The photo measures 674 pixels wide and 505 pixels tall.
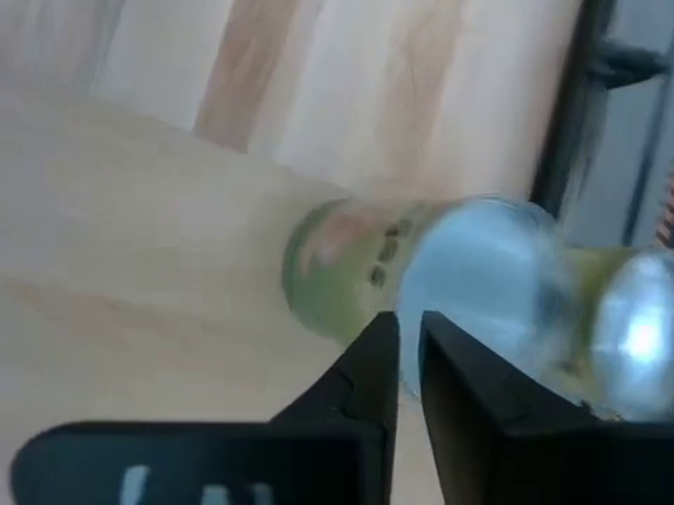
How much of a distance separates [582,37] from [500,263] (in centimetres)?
27.2

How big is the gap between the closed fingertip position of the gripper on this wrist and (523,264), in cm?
6.5

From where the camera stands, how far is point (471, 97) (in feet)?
0.996

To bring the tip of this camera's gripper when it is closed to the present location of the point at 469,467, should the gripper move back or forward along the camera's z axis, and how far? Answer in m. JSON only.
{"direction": "back", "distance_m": 0.035}

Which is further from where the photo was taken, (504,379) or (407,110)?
(407,110)

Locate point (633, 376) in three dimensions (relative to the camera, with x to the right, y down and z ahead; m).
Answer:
(0.123, 0.052, 0.179)

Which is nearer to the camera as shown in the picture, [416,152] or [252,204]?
[252,204]

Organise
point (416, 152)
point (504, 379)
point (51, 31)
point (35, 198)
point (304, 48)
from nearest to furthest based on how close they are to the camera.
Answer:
point (504, 379)
point (35, 198)
point (51, 31)
point (304, 48)
point (416, 152)

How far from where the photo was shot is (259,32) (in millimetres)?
245

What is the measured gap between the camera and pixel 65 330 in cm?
18.8

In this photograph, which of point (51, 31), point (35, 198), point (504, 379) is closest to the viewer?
point (504, 379)

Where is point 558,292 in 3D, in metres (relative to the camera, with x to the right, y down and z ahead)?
(0.080, 0.014, 0.158)

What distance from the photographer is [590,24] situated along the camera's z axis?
12.62 inches

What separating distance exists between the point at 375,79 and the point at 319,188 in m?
0.090

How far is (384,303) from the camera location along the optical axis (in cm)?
14.5

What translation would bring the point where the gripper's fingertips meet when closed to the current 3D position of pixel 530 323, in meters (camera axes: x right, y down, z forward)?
(0.049, 0.005, 0.044)

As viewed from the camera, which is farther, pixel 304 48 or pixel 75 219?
pixel 304 48

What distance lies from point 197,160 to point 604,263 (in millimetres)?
178

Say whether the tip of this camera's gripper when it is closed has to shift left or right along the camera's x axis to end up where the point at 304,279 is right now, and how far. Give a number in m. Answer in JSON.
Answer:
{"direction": "left", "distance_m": 0.032}

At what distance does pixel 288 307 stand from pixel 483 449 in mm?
165

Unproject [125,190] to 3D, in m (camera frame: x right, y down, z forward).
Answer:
(-0.087, -0.026, 0.194)

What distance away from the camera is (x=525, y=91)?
321mm

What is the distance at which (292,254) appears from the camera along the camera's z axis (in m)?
0.219

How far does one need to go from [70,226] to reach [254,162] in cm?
8.0

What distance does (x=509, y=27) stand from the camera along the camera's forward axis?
0.312 metres

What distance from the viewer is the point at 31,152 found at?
7.05 inches
